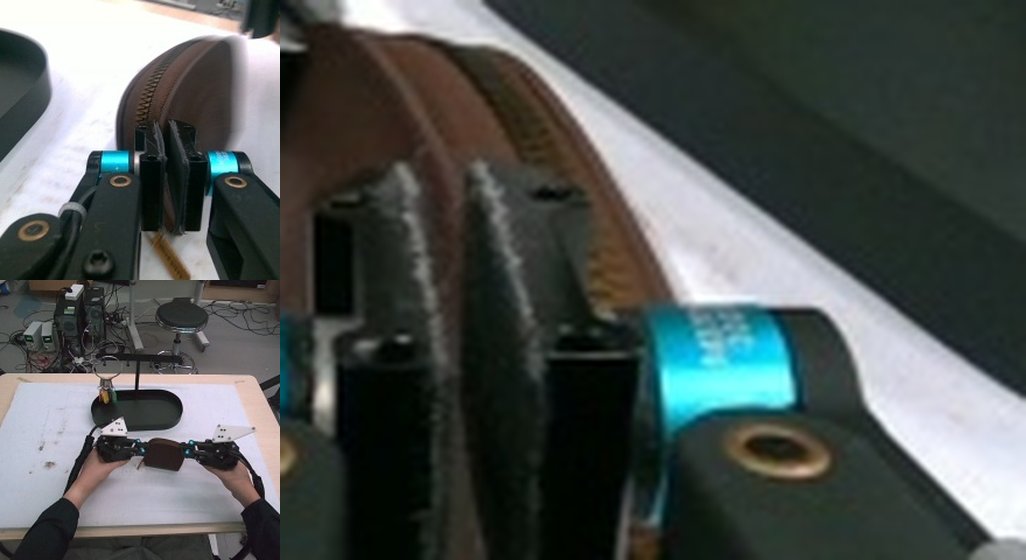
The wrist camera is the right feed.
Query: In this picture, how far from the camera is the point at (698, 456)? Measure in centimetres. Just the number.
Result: 7.8
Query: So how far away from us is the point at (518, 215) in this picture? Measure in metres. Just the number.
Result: 0.102
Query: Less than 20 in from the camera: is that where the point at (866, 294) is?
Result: yes
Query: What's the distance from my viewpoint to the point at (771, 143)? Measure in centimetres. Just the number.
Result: 26.8
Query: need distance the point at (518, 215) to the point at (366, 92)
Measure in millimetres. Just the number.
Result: 64
